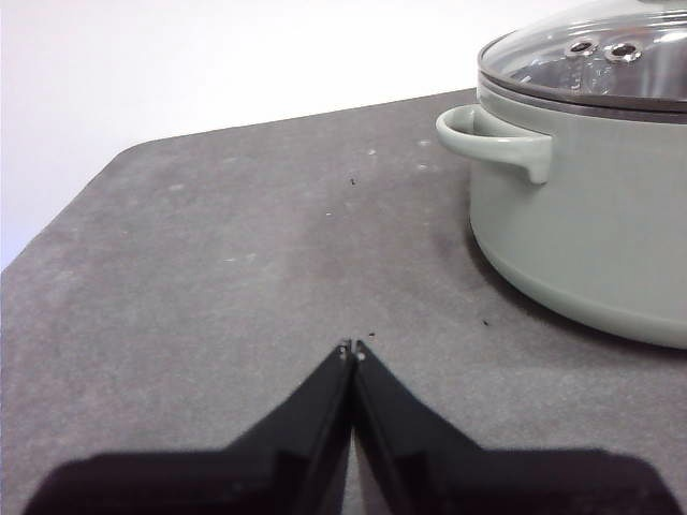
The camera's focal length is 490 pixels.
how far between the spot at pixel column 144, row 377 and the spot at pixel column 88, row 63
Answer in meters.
approx. 0.605 m
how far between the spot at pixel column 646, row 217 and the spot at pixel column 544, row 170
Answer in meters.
approx. 0.051 m
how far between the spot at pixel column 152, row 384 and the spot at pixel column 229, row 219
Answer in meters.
approx. 0.222 m
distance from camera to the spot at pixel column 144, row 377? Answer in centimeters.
approx. 31.1 cm
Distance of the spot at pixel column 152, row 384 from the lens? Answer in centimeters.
approx. 30.4 cm
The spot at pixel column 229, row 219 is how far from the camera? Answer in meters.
approx. 0.492 m
